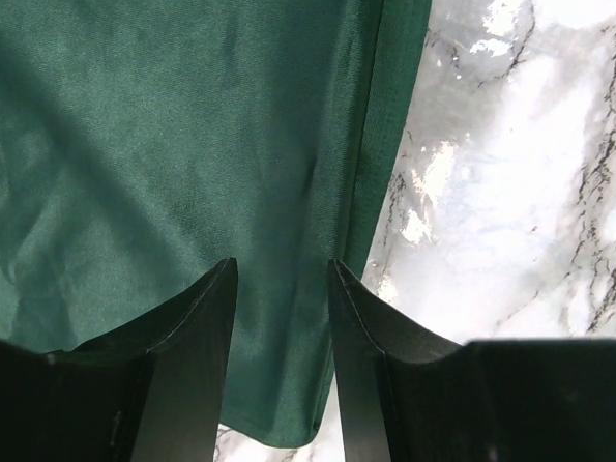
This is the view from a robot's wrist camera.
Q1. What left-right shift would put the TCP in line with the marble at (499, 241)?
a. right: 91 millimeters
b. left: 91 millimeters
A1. a

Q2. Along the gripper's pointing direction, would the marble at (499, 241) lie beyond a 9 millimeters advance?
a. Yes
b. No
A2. a

